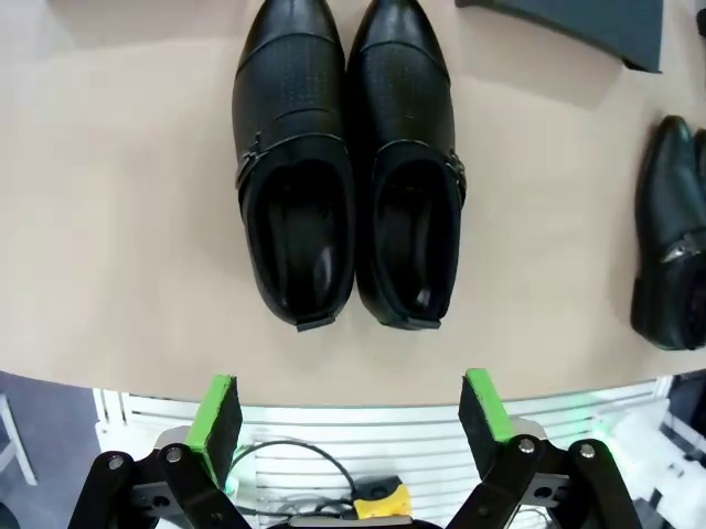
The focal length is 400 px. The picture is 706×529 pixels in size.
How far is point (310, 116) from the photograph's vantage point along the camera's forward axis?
232 mm

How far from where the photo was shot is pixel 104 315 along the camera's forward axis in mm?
312

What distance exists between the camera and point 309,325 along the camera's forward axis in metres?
0.255

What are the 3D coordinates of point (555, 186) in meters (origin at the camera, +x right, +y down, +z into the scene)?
(0.200, -0.083, 0.355)

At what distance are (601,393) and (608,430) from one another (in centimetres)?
8.6

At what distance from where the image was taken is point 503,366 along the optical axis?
1.261 ft

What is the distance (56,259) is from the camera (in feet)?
0.967

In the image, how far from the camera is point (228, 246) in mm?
320

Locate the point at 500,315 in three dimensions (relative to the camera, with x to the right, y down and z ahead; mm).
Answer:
(144, 44, 371)

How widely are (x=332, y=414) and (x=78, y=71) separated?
0.501 metres

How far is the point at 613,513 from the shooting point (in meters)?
0.066

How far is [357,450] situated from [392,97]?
473 millimetres

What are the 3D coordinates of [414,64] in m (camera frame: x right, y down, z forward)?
(0.046, -0.152, 0.266)

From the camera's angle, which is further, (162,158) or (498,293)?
(498,293)

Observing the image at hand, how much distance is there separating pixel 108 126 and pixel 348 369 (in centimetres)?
30.4

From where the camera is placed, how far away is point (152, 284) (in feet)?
1.034

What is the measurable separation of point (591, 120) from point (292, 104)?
313mm

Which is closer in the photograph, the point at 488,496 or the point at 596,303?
the point at 488,496

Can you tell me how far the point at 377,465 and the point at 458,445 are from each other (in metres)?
0.128

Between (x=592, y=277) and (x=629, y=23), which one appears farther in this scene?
(x=592, y=277)

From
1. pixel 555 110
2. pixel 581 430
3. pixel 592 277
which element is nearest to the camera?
pixel 555 110

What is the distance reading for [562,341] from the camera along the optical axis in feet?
1.284

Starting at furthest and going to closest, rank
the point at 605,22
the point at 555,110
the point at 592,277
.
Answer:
the point at 592,277 → the point at 555,110 → the point at 605,22
